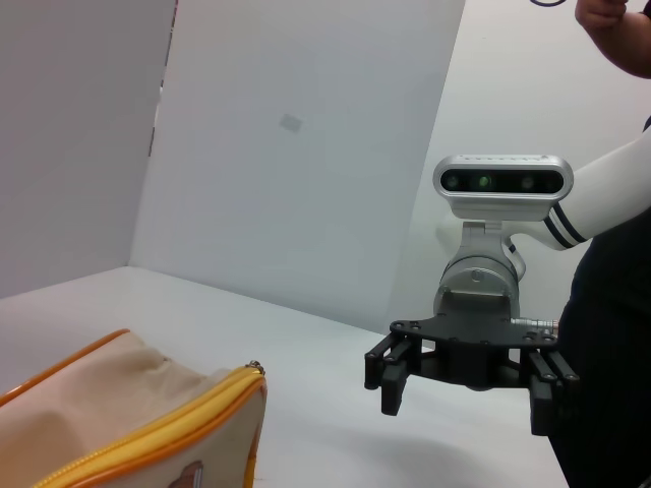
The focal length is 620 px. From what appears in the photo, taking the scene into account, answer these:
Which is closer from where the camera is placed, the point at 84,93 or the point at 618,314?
the point at 84,93

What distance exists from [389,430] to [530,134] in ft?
3.954

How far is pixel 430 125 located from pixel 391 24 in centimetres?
15.0

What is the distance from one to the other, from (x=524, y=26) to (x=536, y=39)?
43 mm

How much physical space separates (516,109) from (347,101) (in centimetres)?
84.6

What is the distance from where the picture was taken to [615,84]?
155.8 centimetres

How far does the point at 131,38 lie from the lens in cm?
81.9

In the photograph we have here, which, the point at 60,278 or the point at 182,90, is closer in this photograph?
the point at 60,278

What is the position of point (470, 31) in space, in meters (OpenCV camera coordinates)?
(0.386, -0.550, 1.590)

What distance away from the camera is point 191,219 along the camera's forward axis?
3.119 feet

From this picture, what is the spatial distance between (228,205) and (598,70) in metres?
1.103

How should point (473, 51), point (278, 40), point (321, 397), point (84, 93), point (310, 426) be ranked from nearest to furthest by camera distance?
point (310, 426) → point (321, 397) → point (84, 93) → point (278, 40) → point (473, 51)

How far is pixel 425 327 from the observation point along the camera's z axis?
0.421 m

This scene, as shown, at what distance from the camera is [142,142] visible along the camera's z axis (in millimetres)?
918

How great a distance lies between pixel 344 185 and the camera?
2.981ft

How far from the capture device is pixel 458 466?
0.546 metres

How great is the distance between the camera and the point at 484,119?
5.253ft

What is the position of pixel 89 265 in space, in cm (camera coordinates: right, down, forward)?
(-31.5, 2.6, 85.7)

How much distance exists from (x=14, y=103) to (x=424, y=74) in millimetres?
523

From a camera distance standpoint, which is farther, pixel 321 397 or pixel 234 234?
pixel 234 234

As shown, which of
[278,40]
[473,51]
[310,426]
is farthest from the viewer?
[473,51]

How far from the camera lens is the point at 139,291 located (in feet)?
2.762

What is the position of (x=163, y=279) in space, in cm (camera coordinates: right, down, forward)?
(-23.2, 4.8, 92.7)
